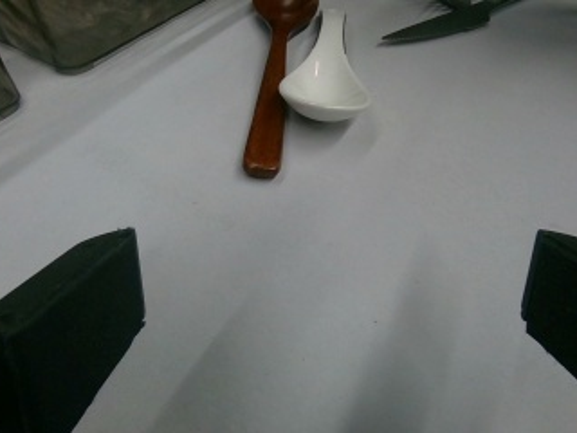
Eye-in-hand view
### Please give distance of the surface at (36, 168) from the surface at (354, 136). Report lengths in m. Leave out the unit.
0.137

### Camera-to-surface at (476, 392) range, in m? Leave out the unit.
0.119

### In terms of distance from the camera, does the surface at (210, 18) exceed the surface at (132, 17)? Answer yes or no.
Yes

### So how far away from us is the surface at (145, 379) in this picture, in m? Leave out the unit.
0.114

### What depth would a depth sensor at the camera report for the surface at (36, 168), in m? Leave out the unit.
0.160

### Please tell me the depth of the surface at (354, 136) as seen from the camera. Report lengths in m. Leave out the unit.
0.188

